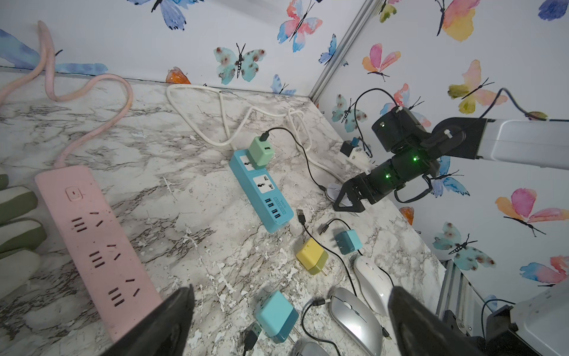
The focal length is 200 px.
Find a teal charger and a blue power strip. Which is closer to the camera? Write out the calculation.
Teal charger: at (275, 313), depth ≈ 25.9 cm
Blue power strip: at (265, 197), depth ≈ 35.7 cm
Compare the depths: 25.9 < 35.7
Closer: teal charger
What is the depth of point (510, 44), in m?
0.47
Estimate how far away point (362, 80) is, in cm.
71.7
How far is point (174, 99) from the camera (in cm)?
41.8
